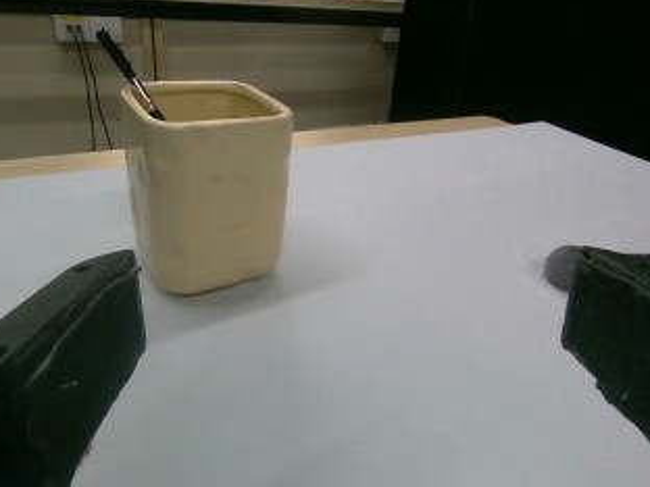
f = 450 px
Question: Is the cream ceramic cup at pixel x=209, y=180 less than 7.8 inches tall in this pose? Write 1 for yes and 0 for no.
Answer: 1

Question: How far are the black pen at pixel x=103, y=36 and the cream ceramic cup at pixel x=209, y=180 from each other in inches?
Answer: Between the black pen at pixel x=103, y=36 and the cream ceramic cup at pixel x=209, y=180, the distance is 4.1 inches.

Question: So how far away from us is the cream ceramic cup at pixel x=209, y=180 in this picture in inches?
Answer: The camera's distance to the cream ceramic cup at pixel x=209, y=180 comes out to 9.2 inches.

